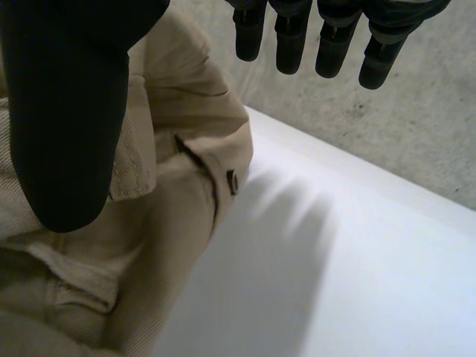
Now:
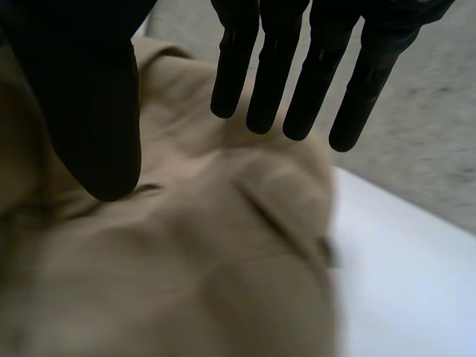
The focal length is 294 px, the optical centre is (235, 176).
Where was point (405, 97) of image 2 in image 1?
[311, 43]
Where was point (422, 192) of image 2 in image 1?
[327, 128]
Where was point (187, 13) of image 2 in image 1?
out of view
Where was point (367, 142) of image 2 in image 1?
[282, 87]
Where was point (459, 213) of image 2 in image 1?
[355, 144]
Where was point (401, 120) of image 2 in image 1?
[309, 65]
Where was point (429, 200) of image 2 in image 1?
[333, 135]
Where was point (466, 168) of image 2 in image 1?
[359, 105]
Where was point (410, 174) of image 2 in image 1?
[318, 113]
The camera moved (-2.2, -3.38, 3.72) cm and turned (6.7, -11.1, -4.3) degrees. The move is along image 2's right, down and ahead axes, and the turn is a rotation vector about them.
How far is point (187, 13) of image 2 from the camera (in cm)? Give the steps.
Same point in image 1: out of view, so can't triangulate
Estimated depth ≈ 70.1 cm
